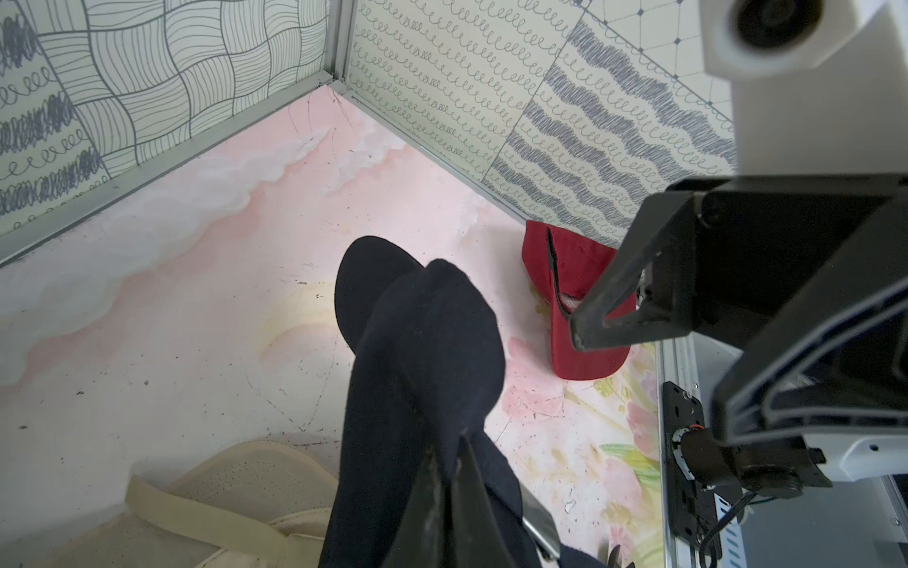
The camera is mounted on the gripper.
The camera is 34 cm above the table.
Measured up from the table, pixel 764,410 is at 29 cm.
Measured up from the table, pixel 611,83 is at 21 cm.
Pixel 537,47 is 19 cm above the table.
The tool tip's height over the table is 24 cm.
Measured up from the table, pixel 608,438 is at 0 cm.
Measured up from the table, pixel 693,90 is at 26 cm.
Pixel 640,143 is 18 cm above the table.
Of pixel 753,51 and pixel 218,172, pixel 753,51 is higher.
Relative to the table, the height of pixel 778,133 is 33 cm.
